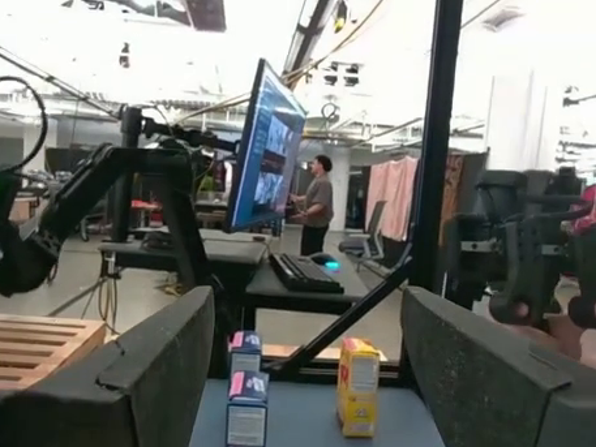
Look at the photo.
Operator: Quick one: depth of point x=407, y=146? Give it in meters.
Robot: 5.219 m.
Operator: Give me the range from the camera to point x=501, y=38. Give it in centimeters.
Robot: 413.6 cm.
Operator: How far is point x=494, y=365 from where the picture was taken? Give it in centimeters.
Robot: 7.0 cm.
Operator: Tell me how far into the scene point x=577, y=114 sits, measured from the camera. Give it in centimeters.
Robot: 466.8 cm.
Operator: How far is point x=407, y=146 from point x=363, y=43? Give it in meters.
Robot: 1.306 m.
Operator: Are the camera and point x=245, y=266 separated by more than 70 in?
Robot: No.
